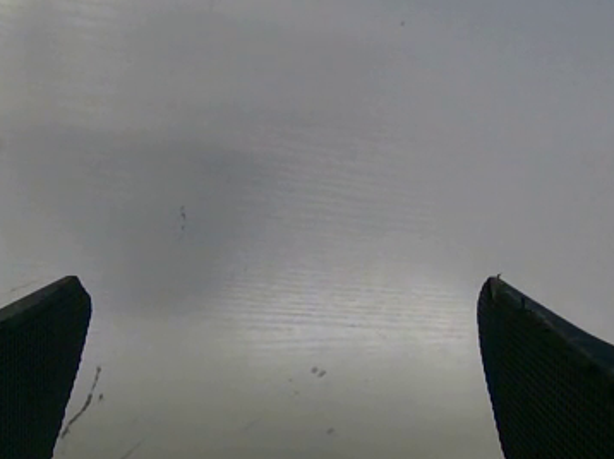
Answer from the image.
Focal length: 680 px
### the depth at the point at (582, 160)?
40.2 cm

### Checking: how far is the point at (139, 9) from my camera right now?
28.5 cm

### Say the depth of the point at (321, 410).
38.1 cm

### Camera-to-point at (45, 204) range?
29.3 cm

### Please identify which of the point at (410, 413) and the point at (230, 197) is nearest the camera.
the point at (230, 197)

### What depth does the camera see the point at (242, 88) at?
31.2 cm

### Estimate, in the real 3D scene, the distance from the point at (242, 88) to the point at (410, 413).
22.0 cm

